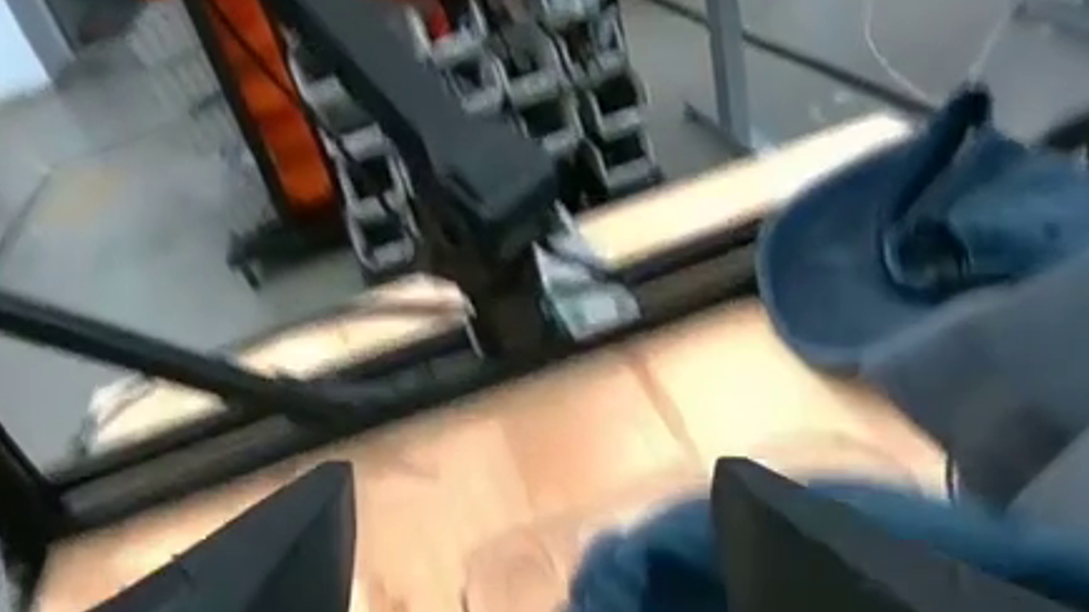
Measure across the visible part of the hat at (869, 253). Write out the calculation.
Real size ~ 21.1 cm
Endpoints: (767, 309), (1054, 153)
Size in pixels = sqrt((1054 - 767)**2 + (309 - 153)**2) = 327 px
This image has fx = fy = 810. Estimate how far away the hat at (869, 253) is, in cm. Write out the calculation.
Distance = focal length * real size / size in pixels = 810 * 21.1 / 327 = 52.3 cm
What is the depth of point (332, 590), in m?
0.090
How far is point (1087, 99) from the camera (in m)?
2.168
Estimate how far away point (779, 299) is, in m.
0.523
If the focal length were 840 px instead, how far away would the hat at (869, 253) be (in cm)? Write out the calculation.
Distance = focal length * real size / size in pixels = 840 * 21.1 / 327 = 54.2 cm
